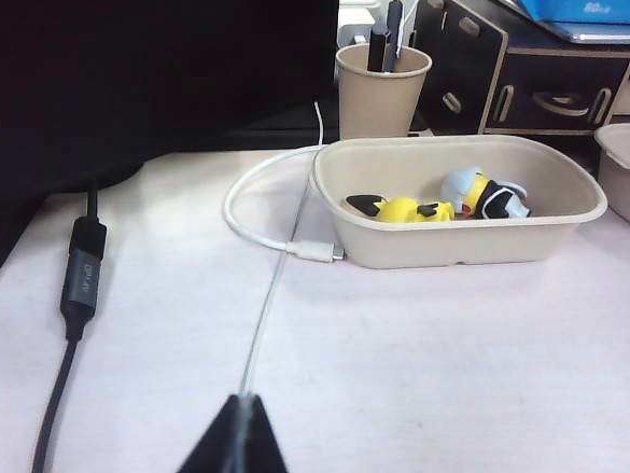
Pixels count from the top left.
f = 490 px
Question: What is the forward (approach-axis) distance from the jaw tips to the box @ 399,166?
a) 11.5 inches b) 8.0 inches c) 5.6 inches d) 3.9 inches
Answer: a

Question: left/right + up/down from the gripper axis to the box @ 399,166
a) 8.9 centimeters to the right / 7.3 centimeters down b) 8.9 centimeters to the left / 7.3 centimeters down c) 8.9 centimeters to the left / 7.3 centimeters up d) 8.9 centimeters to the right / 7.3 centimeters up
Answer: a

